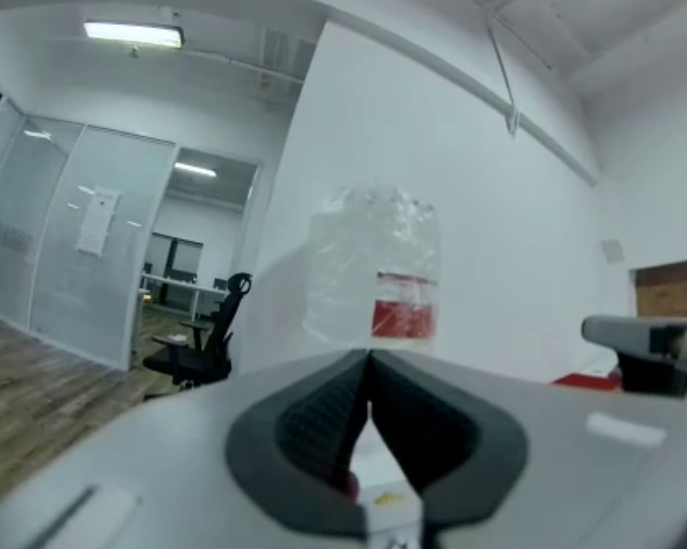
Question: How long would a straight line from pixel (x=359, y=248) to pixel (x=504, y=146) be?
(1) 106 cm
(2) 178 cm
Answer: (1)

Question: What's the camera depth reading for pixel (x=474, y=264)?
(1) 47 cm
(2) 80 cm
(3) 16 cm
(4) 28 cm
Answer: (2)

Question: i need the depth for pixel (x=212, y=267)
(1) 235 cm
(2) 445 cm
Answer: (2)

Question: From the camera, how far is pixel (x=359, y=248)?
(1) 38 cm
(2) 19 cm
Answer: (1)

